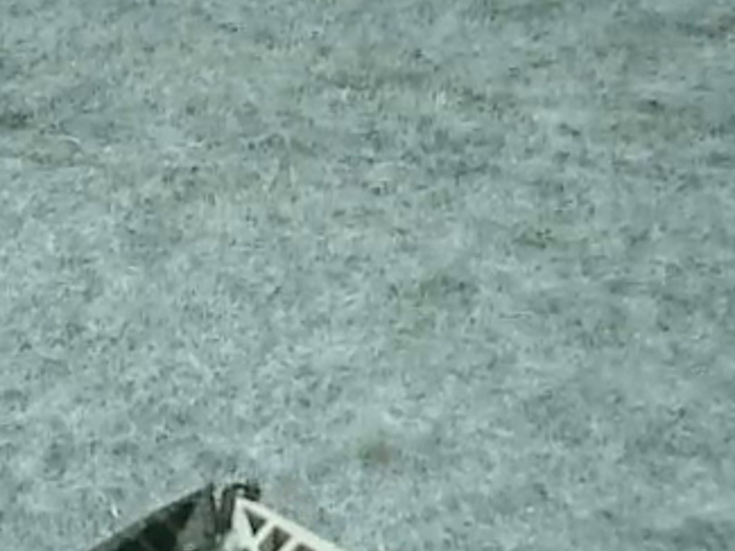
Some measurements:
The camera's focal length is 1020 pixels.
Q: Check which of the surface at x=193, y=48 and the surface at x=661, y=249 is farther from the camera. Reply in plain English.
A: the surface at x=193, y=48
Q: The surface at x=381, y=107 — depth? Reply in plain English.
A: The camera is 202 millimetres from the surface at x=381, y=107.
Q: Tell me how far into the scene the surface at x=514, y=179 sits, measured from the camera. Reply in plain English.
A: Approximately 191 millimetres.
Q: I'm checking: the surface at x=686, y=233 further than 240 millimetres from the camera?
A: No.
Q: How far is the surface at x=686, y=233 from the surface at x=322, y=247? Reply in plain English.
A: Best guess: 62 millimetres.
